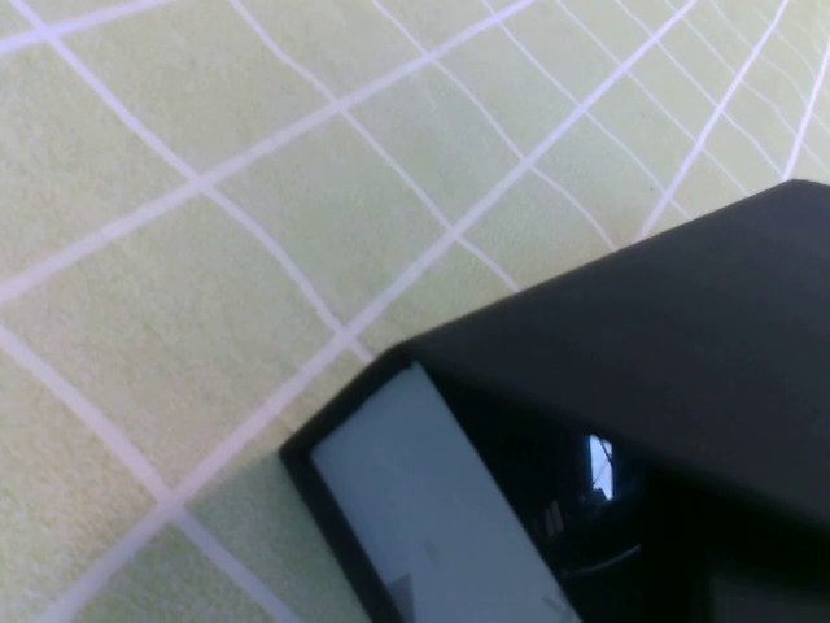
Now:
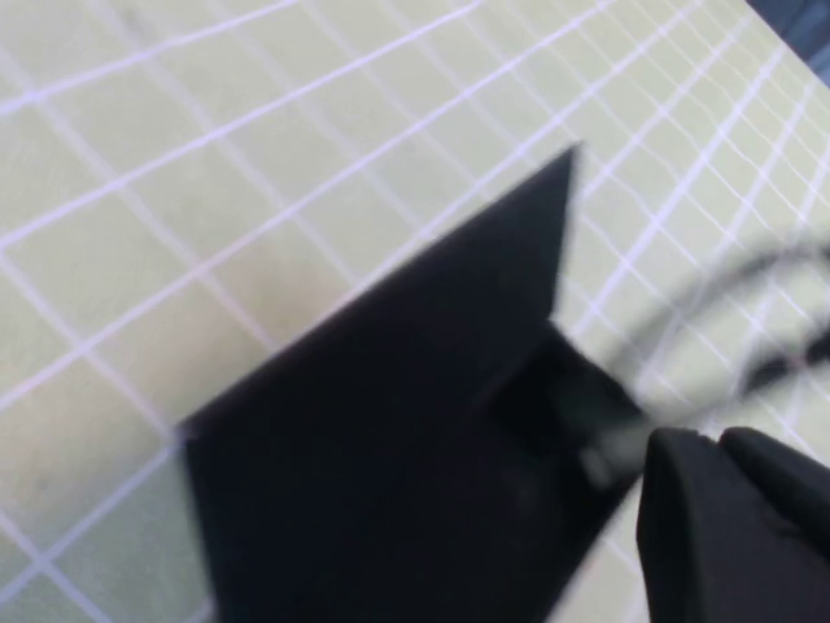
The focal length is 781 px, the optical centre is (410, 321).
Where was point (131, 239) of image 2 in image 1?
[244, 50]
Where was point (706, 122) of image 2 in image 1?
[812, 47]
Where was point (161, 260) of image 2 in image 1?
[286, 84]
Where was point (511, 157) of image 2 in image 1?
[651, 42]
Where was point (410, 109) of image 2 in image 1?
out of view
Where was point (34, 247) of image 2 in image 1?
[111, 35]
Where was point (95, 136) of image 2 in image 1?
out of view
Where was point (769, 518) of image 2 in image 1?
on the gripper
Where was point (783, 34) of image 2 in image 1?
out of view
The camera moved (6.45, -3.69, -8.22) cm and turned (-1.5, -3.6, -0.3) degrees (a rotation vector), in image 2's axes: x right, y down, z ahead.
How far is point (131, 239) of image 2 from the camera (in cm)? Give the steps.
In image 1: (244, 50)
Lens distortion: small
Without the rotation = (244, 50) rotated by (1.5, 3.6, 0.3) degrees = (295, 29)
Parallax in y = 29 − 239 = -210 px
Pixels from centre = 29 − 321 = -292 px
Depth = (focal length × move down − pixels from centre × move ahead) / parallax = (781 × (-3.69) − (-292) × (-8.22)) / (-210) = (-2881.89 − 2400.24) / (-210) = -5282.13 / (-210) = 25.2 cm
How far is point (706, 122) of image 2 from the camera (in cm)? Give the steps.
In image 1: (812, 47)
Lens distortion: small
Without the rotation = (812, 47) rotated by (1.5, 3.6, 0.3) degrees = (882, 16)
Parallax in x = 882 − 706 = 176 px
Pixels from centre = 882 − 410 = 472 px
Depth = (focal length × move right − pixels from centre × move ahead) / parallax = (781 × 6.45 − 472 × (-8.22)) / 176 = (5037.45 − (-3879.84)) / 176 = 8917.29 / 176 = 50.7 cm
